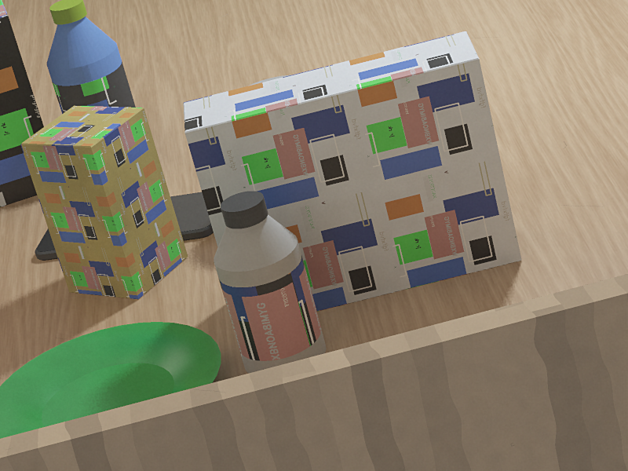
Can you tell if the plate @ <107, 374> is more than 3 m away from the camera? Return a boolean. False
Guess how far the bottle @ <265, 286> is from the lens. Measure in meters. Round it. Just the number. 1.3
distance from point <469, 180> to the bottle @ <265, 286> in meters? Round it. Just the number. 0.2
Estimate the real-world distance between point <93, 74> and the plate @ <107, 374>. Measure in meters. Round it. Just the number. 0.4
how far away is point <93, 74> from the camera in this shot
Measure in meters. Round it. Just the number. 1.7
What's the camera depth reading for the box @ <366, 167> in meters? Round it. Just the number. 1.3
